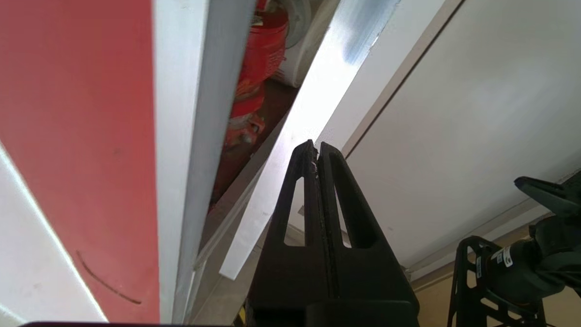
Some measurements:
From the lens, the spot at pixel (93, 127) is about 209 mm away.
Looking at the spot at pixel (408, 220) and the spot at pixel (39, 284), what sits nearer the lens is the spot at pixel (39, 284).
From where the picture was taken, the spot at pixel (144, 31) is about 142 mm away.
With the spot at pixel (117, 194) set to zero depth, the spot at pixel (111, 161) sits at -35 mm.
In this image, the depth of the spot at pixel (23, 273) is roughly 415 mm.
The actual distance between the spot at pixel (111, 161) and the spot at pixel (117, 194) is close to 47 mm.
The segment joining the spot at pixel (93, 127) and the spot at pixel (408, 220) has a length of 1098 mm.
